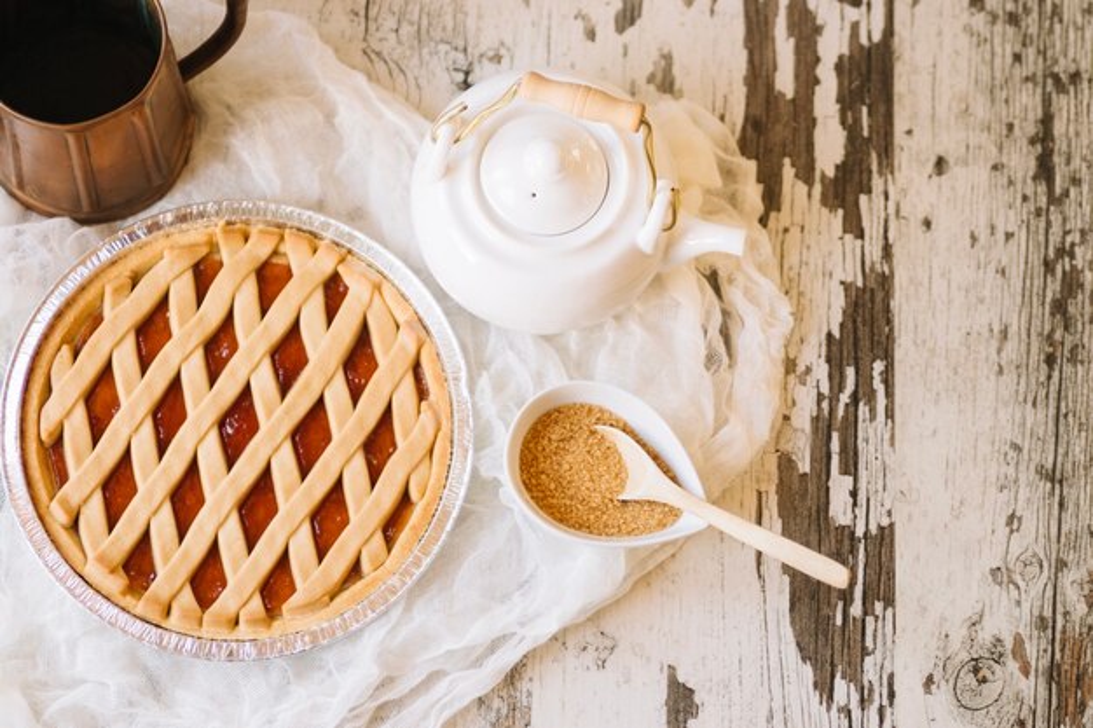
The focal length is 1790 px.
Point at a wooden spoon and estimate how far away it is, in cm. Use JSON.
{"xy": [714, 515], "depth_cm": 89.3}
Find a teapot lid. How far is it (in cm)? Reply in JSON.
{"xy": [543, 173], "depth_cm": 82.2}
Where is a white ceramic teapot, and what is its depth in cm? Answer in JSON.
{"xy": [552, 205], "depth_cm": 83.4}
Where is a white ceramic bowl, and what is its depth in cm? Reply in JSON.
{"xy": [639, 426], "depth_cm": 92.3}
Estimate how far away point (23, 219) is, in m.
0.928
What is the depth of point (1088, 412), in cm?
98.6
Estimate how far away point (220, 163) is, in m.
0.942
